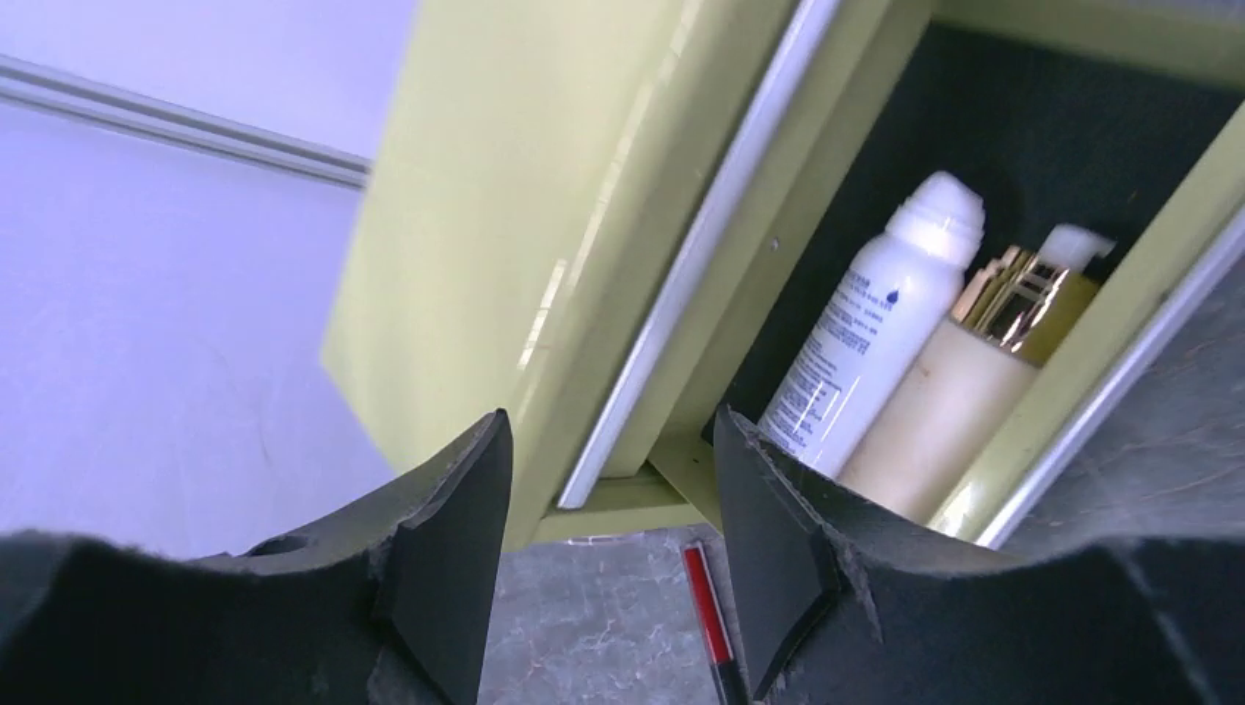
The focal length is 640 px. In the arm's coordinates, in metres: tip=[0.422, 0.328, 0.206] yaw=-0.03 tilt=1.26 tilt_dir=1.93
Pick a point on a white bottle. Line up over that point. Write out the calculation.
White bottle: pixel (896, 293)
Spot straight below the gripper: (898, 445)
Error right in the picture ≈ 0.008 m
Error up in the picture ≈ 0.056 m
Picture right, in the arm's axes = (cos(yaw), sin(yaw)) = (cos(-0.03), sin(-0.03)) = (1.000, -0.030)
Picture up, in the arm's axes = (-sin(yaw), cos(yaw)) = (0.030, 1.000)
Move = error right × picture right + error up × picture up = 0.008 × (1.000, -0.030) + 0.056 × (0.030, 1.000) = (0.010, 0.056) m
Goal = tip + move = (0.422, 0.328) + (0.010, 0.056) = (0.432, 0.384) m
Length of the move = √(0.010² + 0.056²) = 0.057 m
Lined up before moving (within 0.02 m)? 0.057 ≥ 0.02, so no
